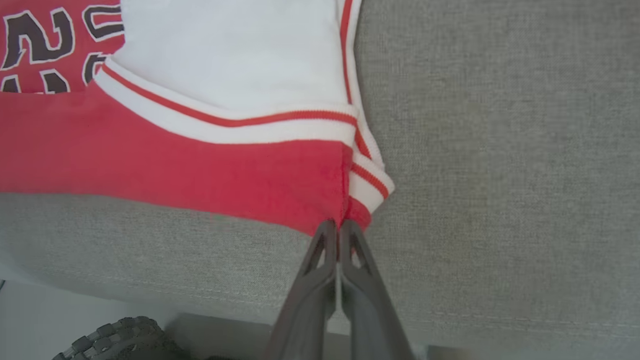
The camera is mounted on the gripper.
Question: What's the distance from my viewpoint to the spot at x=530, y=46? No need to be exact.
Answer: 5 in.

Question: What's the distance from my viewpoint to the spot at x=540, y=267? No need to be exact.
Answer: 5 in.

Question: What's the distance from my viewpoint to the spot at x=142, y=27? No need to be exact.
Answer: 7 in.

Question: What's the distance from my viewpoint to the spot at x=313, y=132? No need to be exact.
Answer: 6 in.

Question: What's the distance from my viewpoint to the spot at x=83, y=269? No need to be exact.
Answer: 8 in.

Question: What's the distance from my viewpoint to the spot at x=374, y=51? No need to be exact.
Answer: 6 in.

